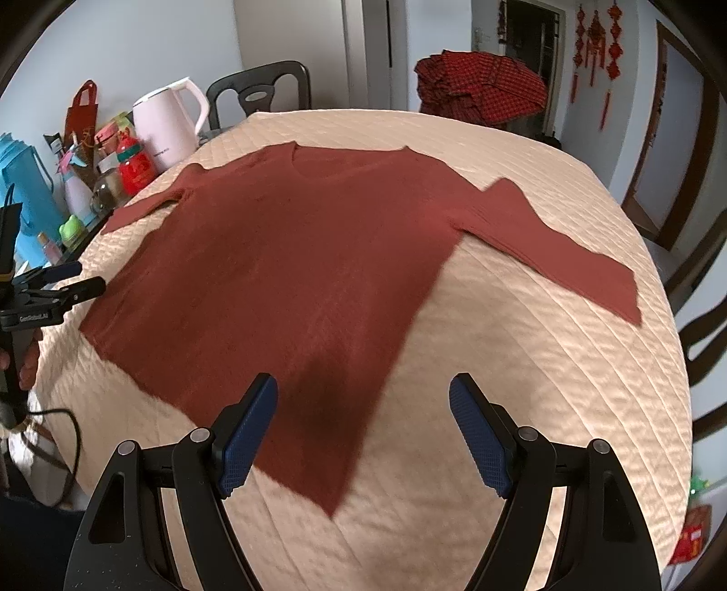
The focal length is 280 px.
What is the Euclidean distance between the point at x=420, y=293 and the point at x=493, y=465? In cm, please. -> 13.8 cm.
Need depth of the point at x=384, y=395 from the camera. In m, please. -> 0.152 m.
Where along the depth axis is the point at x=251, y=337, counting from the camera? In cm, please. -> 17.5 cm.
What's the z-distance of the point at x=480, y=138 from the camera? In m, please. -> 0.434 m.
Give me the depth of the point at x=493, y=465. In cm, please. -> 6.8 cm.
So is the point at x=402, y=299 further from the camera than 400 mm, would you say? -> No.
